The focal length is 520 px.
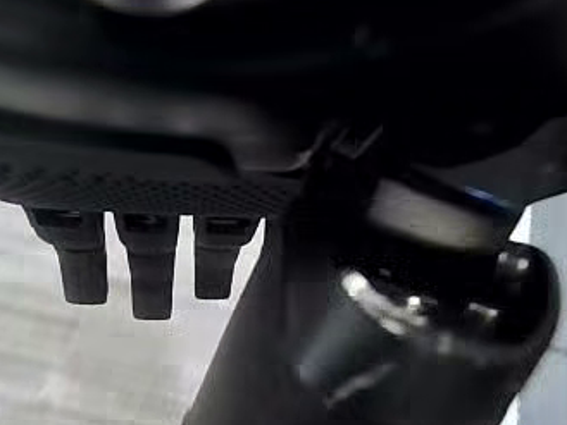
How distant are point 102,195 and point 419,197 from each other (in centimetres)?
4.5

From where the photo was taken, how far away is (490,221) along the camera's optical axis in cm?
7.5

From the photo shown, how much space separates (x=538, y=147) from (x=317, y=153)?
27mm

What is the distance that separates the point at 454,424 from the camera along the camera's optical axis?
70 mm

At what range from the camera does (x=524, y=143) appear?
0.233ft

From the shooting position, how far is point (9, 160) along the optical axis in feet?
0.215

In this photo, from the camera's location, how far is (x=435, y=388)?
6.8 cm

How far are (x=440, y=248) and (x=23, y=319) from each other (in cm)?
58.6

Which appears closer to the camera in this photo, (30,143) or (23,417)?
(30,143)

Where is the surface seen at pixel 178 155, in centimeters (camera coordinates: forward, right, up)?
(6.6, -1.3, 0.7)

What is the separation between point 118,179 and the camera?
0.072 meters

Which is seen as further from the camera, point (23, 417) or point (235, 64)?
point (23, 417)

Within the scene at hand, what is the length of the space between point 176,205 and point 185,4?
32mm

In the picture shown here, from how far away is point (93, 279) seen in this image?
157 mm

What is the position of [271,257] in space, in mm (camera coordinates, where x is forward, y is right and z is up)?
(81, -2, -7)

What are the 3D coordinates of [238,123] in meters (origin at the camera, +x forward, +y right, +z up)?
(0.063, -0.005, 0.010)

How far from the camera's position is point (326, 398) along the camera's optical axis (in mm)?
72

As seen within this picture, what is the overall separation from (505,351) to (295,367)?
1.06 inches

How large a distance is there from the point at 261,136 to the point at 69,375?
574 millimetres

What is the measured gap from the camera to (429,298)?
0.070m
